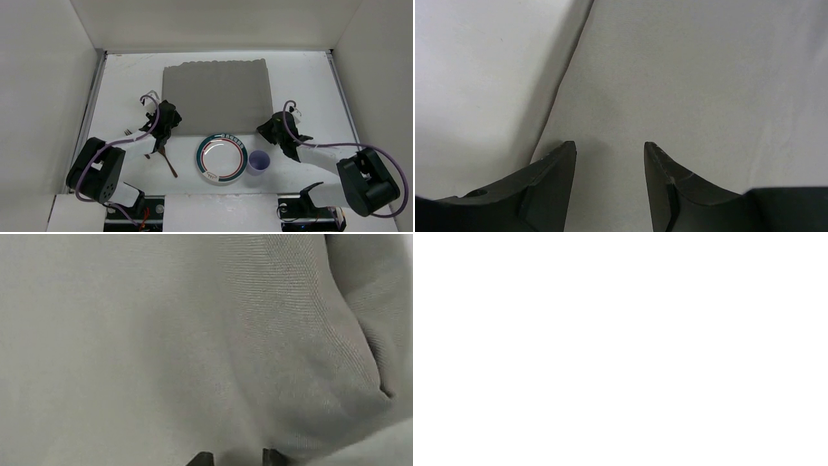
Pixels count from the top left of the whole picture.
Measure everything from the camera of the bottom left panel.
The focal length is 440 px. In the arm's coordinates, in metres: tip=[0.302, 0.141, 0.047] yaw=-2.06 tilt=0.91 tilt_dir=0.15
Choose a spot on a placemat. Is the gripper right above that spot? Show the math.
Placemat: pixel (117, 278)
Where the gripper would land: (259, 451)
Error right in the image ≈ -0.078 m
Error up in the image ≈ 0.066 m
Image right, in the arm's axes = (cos(yaw), sin(yaw)) = (cos(-2.06), sin(-2.06)) = (-0.470, -0.883)
Image up, in the arm's axes = (-sin(yaw), cos(yaw)) = (0.883, -0.470)
Move = error right × image right + error up × image up = -0.078 × (-0.470, -0.883) + 0.066 × (0.883, -0.470) = (0.095, 0.038) m
Target = tip + move = (0.302, 0.141) + (0.095, 0.038) = (0.397, 0.179) m
Length of the move = √(0.095² + 0.038²) = 0.102 m
Lined up (within 0.02 m)? 0.102 ≥ 0.02, so no
